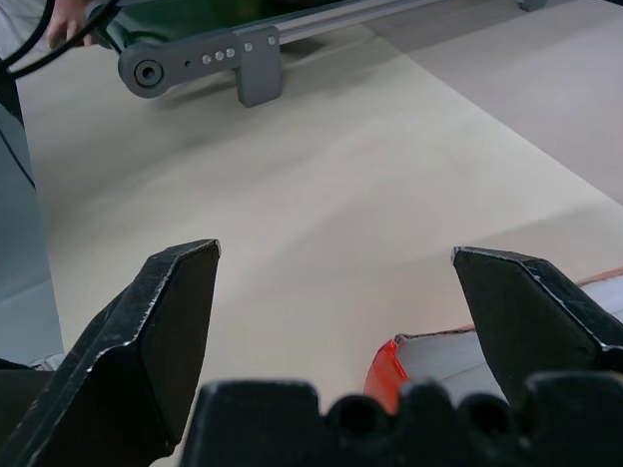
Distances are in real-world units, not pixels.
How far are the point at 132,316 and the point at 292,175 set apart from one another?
0.249 meters

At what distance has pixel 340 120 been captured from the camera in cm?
35.5

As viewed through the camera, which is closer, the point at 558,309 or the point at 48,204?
the point at 558,309

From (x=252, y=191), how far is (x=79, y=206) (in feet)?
0.399

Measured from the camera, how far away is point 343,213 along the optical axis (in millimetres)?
277

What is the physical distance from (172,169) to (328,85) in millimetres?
183

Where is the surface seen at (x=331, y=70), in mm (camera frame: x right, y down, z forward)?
(21, -172, 414)

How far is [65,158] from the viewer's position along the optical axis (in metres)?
0.308

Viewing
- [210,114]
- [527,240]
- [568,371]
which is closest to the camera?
[568,371]

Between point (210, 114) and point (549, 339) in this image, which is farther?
point (210, 114)

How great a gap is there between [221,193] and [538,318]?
24.6 centimetres

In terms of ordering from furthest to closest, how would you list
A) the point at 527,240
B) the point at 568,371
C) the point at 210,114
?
the point at 210,114, the point at 527,240, the point at 568,371

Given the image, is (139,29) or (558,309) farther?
(139,29)

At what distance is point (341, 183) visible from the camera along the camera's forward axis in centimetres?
29.9

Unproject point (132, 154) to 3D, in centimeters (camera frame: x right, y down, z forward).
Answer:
(-14.3, -6.4, 31.4)

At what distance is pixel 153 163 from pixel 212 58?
0.312 ft

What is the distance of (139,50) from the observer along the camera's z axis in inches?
10.90

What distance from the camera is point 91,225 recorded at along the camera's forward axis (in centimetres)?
26.5

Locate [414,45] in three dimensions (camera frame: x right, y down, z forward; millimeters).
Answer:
(121, -221, 461)

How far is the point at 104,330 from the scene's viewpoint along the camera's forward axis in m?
0.060

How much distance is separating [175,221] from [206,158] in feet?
0.226

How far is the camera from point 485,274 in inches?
3.53

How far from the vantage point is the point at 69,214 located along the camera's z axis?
270 mm
